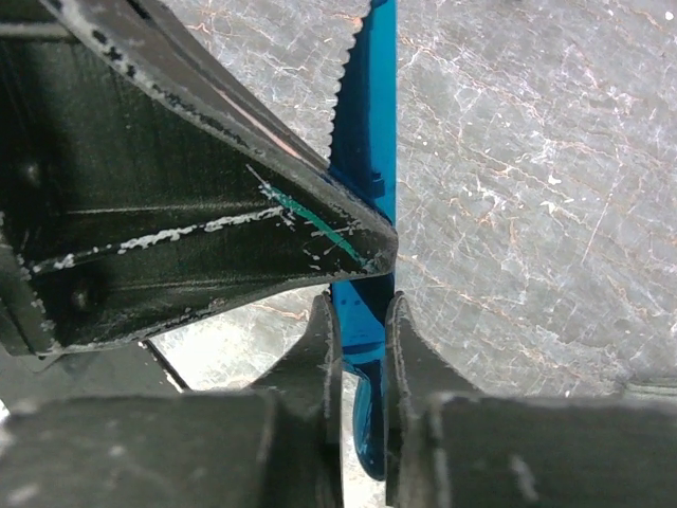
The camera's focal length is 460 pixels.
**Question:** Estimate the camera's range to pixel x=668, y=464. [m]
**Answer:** 0.029 m

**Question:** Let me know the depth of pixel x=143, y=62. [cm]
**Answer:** 7.2 cm

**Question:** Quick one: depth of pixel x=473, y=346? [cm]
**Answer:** 37.3 cm

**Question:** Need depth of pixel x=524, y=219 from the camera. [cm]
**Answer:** 38.8 cm

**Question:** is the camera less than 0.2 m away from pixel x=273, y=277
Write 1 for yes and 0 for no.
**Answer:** 1

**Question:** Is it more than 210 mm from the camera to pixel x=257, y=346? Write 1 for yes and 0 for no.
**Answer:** 1

